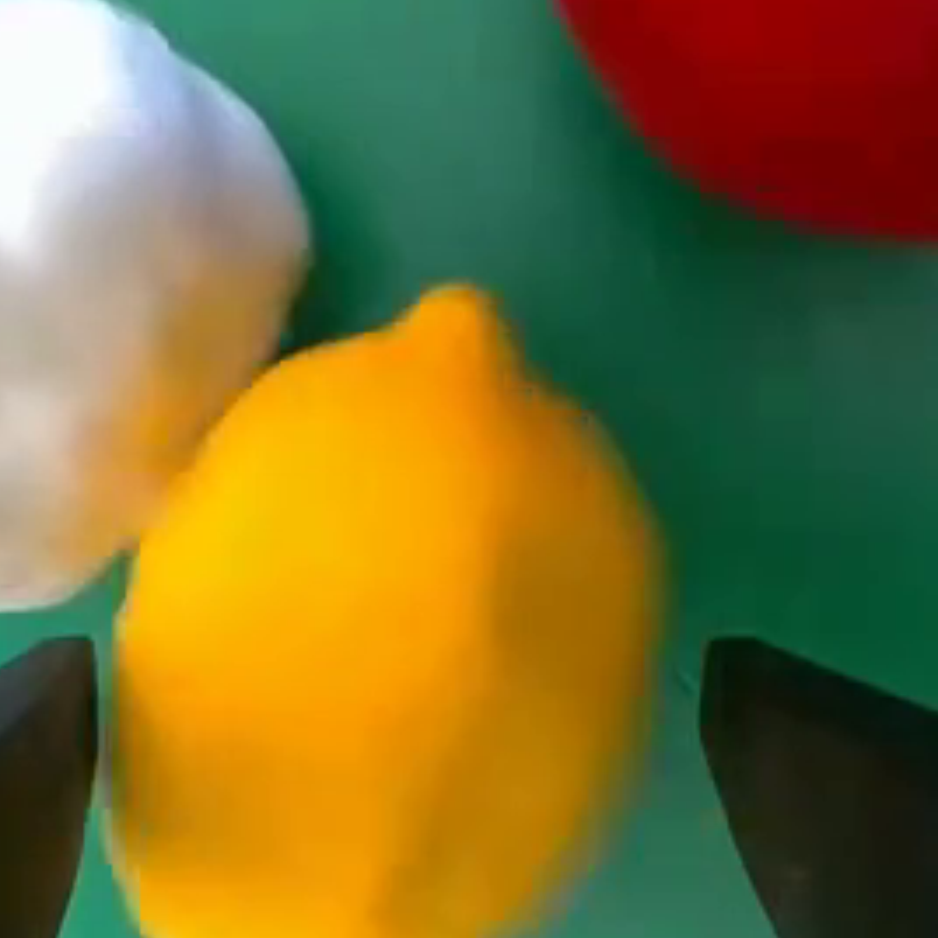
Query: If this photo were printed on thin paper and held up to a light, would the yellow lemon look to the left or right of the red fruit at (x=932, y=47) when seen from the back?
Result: right
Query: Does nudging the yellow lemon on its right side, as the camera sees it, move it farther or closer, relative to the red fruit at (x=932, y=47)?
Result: farther
